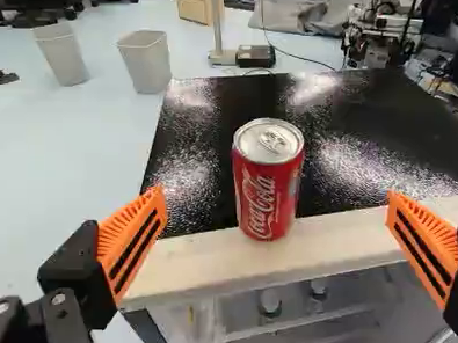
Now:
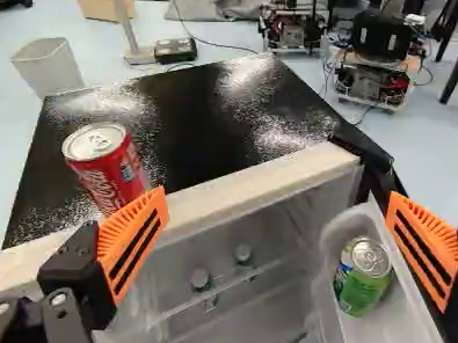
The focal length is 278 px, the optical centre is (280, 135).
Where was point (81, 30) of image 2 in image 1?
[175, 28]
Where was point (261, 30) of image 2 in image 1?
[344, 47]
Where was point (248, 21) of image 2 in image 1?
[329, 37]
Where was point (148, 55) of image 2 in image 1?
[230, 57]
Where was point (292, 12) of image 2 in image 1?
[380, 32]
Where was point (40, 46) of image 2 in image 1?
[143, 37]
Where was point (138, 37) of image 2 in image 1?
[223, 40]
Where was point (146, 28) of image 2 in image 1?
[231, 32]
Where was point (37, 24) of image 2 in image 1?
[139, 18]
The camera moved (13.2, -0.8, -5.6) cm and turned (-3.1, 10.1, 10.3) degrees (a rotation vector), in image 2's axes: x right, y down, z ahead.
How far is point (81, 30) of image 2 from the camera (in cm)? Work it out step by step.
In image 1: (175, 28)
Lens distortion: small
Without the rotation = (175, 28) rotated by (3.1, -10.1, -10.3) degrees = (89, 27)
Shift in x = 89 − 81 = 8 px, too small to triangulate
Estimated depth ≈ 298.5 cm
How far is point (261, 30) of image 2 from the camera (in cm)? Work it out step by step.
In image 1: (344, 47)
Lens distortion: small
Without the rotation = (344, 47) rotated by (3.1, -10.1, -10.3) degrees = (277, 26)
Shift in x = 277 − 261 = 16 px
Pixels from centre = 277 − 280 = -3 px
Depth = (focal length × move right − pixels from centre × move ahead) / shift = (278 × 13.2 − (-3) × (-5.6)) / 16 = (3669.6 − 16.8) / 16 = 3652.8 / 16 = 228.3 cm
